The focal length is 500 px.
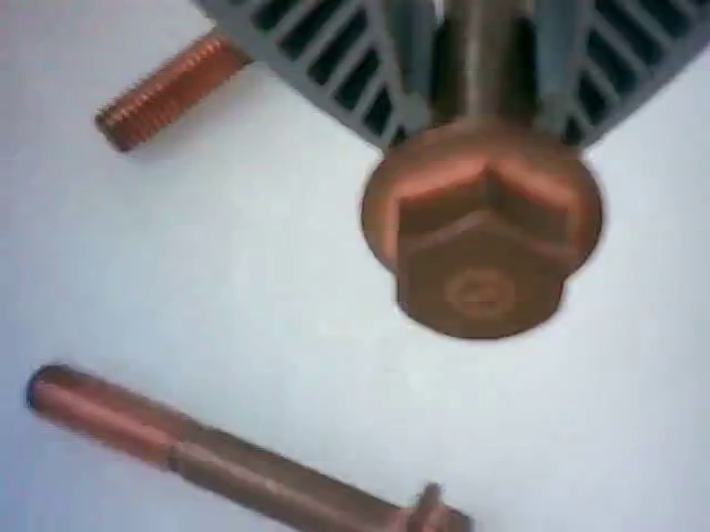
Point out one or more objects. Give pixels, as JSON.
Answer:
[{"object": "copper bolt", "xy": [483, 237]}, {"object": "threaded bolt", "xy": [168, 90]}]

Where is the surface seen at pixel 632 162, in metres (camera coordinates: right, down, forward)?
(0.109, -0.041, 0.197)

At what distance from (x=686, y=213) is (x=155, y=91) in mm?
214

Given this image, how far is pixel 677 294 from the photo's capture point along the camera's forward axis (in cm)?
22.0

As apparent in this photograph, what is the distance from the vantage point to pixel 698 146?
19.4 cm

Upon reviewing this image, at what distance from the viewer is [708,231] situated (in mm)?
208

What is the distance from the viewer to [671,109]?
0.620 ft

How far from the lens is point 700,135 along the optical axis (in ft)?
0.631

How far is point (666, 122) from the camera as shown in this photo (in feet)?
0.627

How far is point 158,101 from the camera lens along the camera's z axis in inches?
7.38

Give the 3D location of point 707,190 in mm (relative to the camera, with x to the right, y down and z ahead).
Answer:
(141, -31, 201)

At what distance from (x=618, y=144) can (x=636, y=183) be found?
1.8 cm

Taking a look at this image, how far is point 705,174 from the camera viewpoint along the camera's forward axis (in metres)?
0.199
